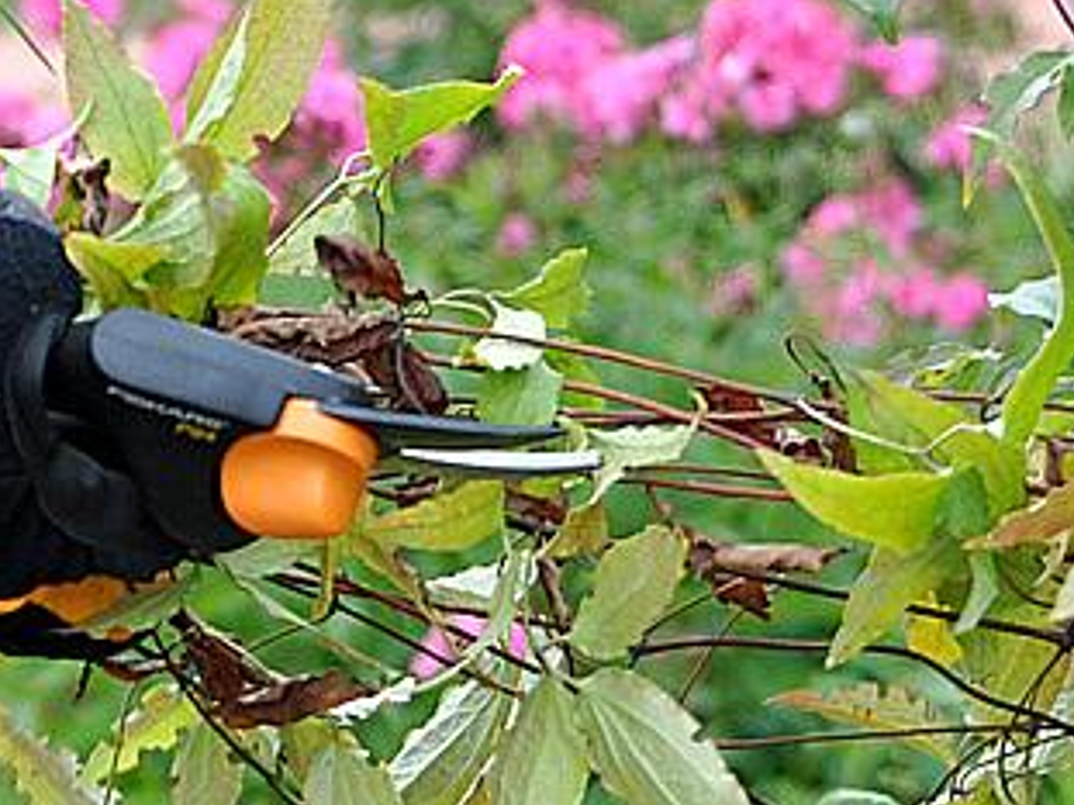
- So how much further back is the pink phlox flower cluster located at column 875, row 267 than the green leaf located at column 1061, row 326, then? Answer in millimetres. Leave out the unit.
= 1467
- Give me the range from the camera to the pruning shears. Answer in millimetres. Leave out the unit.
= 1100
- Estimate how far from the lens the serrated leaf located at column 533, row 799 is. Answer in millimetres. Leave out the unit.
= 1153
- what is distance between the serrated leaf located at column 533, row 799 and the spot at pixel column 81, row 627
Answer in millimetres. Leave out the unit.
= 121
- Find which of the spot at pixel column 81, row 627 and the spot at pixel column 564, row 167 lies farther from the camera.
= spot at pixel column 564, row 167
